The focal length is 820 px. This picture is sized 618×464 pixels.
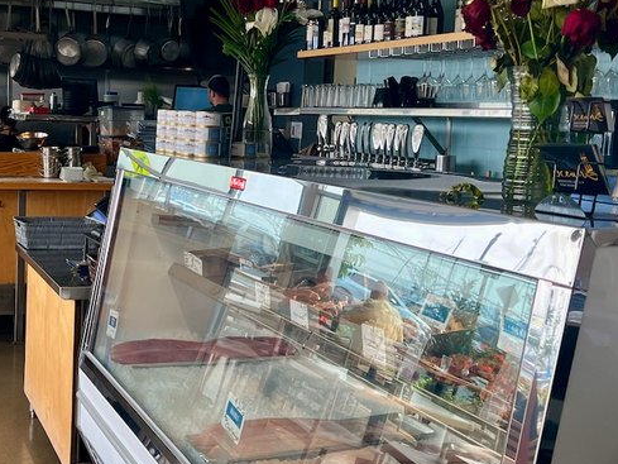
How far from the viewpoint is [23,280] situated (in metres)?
5.45

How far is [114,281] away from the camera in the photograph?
2.89 metres

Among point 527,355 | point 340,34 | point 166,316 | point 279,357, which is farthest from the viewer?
point 340,34

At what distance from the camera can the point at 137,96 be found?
9854mm

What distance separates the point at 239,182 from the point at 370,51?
3702 millimetres

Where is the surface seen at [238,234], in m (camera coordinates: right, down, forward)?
(-0.20, 0.01, 2.30)

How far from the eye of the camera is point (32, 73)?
8.92 m

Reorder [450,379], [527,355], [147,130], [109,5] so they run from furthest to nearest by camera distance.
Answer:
[109,5] > [147,130] > [450,379] > [527,355]

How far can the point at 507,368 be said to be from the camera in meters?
1.45

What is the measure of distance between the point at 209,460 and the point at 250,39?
1.34m

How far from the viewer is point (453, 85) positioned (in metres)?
5.49

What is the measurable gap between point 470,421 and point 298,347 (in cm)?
60

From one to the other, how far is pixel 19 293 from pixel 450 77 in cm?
326

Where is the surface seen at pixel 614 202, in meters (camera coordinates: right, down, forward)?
(0.56, -0.06, 1.62)

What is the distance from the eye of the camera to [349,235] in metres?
1.84

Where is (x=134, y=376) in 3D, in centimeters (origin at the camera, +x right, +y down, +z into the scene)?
(-57, 47, 265)

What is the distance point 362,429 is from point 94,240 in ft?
5.91

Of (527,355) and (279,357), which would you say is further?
(279,357)

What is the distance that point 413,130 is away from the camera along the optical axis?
565 centimetres

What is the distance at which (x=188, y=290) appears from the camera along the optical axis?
8.65ft

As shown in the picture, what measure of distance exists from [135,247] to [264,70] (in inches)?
30.2

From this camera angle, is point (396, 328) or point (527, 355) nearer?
point (527, 355)

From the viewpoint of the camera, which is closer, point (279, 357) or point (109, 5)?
point (279, 357)
